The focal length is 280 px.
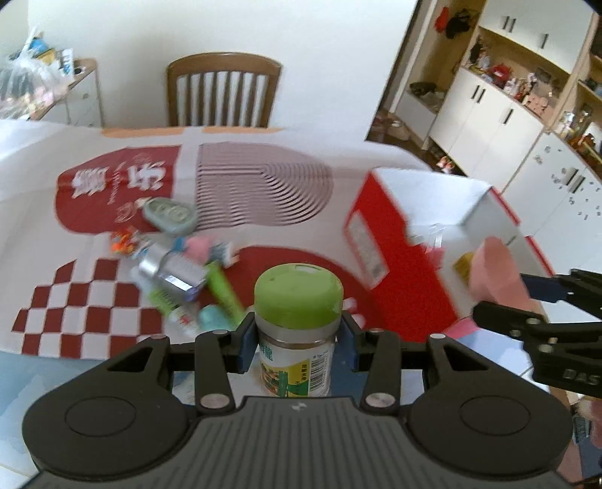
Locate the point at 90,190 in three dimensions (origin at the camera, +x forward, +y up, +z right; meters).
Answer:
(0.339, 0.092, -0.319)

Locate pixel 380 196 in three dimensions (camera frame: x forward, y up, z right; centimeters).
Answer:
(31.2, 6.2, 9.4)

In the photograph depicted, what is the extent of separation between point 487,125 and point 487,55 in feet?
2.577

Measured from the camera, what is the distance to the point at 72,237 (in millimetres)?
286

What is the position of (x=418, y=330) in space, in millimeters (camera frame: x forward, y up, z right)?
(261, -81, 122)

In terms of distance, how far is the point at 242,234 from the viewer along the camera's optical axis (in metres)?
0.350

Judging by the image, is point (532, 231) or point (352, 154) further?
point (532, 231)

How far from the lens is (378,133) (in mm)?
2499

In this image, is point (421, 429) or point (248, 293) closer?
point (421, 429)

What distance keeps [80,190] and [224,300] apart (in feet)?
1.003

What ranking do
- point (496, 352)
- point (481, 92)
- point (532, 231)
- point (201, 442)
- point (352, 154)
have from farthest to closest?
1. point (481, 92)
2. point (532, 231)
3. point (352, 154)
4. point (496, 352)
5. point (201, 442)

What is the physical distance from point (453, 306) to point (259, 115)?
3.678 feet

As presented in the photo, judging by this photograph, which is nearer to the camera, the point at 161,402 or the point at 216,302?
the point at 161,402

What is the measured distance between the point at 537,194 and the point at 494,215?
1.599 meters

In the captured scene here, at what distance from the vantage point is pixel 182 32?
0.739 meters

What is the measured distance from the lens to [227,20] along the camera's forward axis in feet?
2.465

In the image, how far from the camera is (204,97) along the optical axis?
963mm

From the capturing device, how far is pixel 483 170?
1790 mm

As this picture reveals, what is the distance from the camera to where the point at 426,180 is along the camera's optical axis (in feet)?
1.201

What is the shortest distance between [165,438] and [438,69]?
11.024 feet

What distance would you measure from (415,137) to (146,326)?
2.884m

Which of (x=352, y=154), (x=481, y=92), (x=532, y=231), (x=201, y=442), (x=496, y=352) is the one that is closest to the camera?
(x=201, y=442)

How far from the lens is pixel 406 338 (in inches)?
11.08
